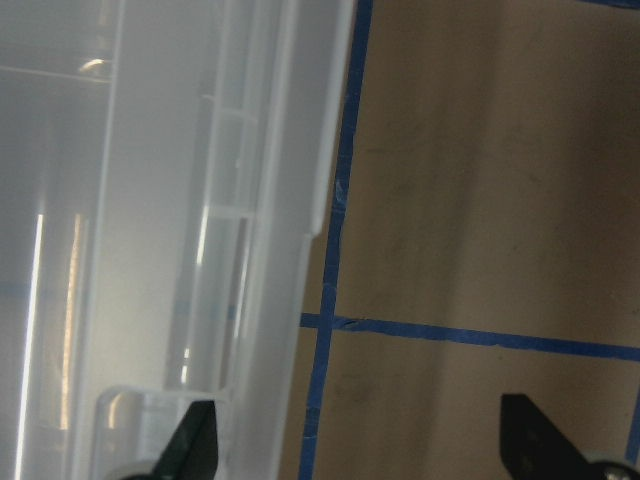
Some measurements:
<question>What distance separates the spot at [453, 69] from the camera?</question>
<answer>30.6 centimetres</answer>
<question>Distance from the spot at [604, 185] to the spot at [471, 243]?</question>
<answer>10.0 centimetres</answer>
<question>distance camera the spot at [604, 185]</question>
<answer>31.9 centimetres</answer>
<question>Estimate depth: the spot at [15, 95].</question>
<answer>28.0 centimetres</answer>
